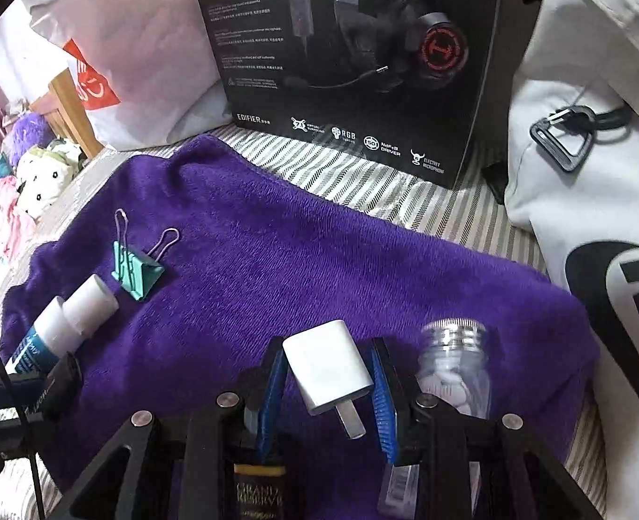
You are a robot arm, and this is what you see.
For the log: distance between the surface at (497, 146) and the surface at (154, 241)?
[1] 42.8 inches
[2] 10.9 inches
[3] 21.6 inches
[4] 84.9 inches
2
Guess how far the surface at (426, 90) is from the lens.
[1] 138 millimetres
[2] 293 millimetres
1
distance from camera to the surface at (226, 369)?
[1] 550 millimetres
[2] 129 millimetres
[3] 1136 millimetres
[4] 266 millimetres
2
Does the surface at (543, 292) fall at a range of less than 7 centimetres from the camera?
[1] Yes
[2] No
2
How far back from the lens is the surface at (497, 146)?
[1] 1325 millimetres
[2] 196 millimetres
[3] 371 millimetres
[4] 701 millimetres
2
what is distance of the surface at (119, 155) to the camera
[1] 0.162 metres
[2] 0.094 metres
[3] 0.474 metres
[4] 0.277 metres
4
